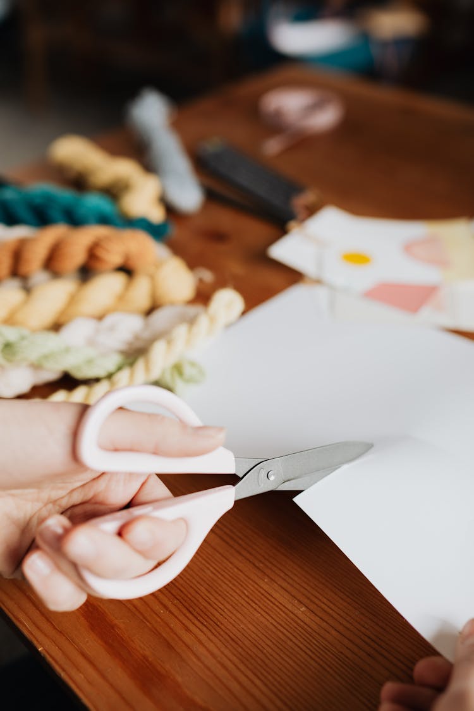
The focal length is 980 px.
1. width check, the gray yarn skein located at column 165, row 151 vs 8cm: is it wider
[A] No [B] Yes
[A]
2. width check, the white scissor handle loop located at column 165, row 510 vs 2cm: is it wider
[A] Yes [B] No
[A]
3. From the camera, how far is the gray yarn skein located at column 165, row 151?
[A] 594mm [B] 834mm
[B]
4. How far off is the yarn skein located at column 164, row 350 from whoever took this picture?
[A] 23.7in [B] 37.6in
[A]
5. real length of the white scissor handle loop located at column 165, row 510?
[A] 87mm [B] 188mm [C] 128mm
[A]
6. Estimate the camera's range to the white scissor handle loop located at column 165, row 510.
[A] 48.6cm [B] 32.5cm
[A]
